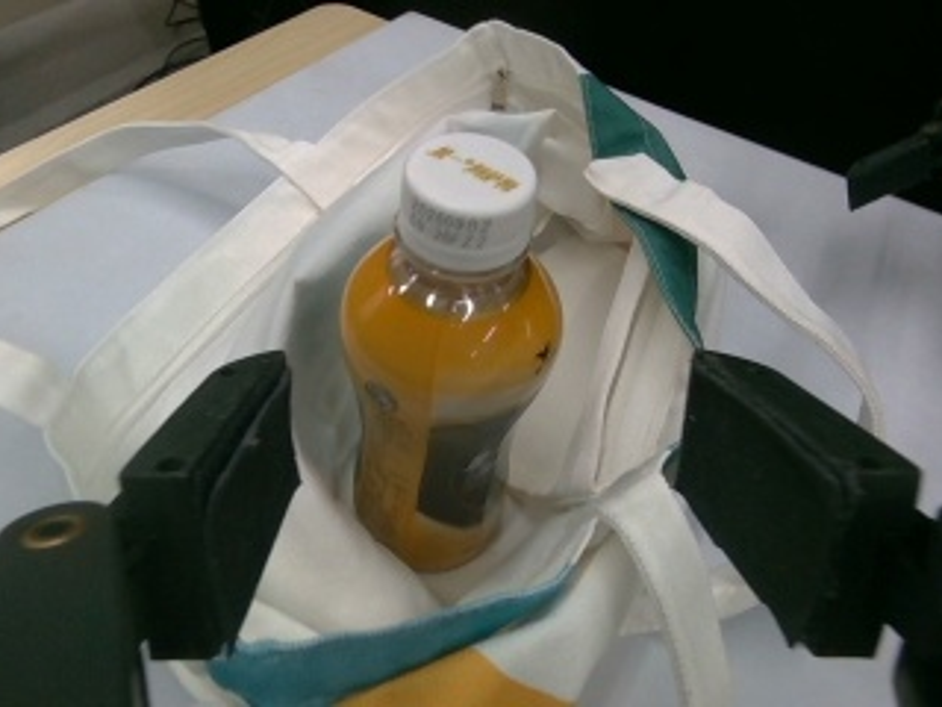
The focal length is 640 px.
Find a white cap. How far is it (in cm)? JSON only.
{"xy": [466, 184], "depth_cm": 13.4}
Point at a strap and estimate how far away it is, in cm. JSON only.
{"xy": [631, 181], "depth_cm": 25.6}
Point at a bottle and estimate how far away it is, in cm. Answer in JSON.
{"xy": [451, 310], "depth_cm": 14.9}
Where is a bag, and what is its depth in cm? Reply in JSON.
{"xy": [493, 631], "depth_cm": 15.6}
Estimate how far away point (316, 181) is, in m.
0.323
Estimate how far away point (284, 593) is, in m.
0.180
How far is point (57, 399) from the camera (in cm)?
21.3
